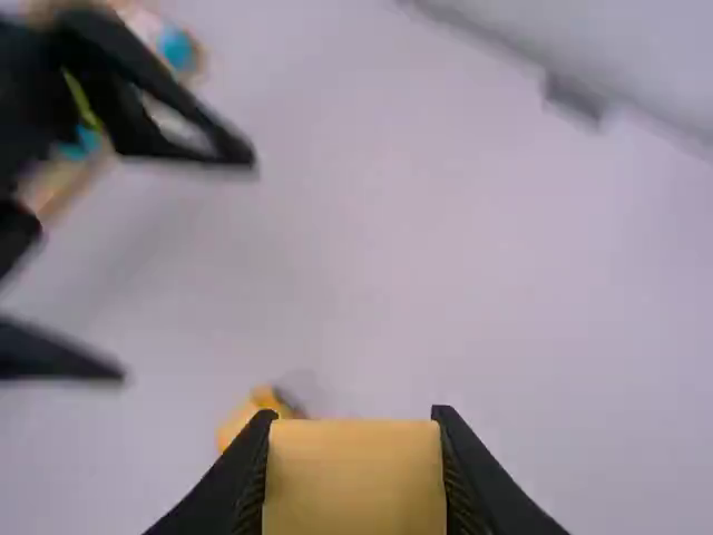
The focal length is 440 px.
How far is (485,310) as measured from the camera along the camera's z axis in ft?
1.13

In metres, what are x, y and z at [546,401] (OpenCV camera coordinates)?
(0.138, 0.094, 0.319)

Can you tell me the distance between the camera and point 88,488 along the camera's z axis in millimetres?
343

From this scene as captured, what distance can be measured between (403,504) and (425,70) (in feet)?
1.41

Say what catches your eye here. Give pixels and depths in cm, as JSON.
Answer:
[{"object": "yellow block", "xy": [354, 479], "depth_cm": 8.0}]

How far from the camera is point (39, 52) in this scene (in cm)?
15.5

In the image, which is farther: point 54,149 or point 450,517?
point 54,149

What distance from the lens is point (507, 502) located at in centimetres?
5.7

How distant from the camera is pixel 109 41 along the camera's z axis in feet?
0.52

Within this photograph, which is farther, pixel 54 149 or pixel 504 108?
pixel 504 108

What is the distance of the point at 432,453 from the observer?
0.270 ft

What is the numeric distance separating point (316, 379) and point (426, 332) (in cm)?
9.4

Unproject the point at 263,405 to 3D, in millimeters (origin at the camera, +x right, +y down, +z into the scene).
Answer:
(-69, 97, 320)

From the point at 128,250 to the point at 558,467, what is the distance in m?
0.40

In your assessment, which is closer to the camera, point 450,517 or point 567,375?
point 450,517

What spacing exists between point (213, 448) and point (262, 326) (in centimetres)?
10.2

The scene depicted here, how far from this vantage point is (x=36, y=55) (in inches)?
6.07

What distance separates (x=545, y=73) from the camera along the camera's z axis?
0.41 m
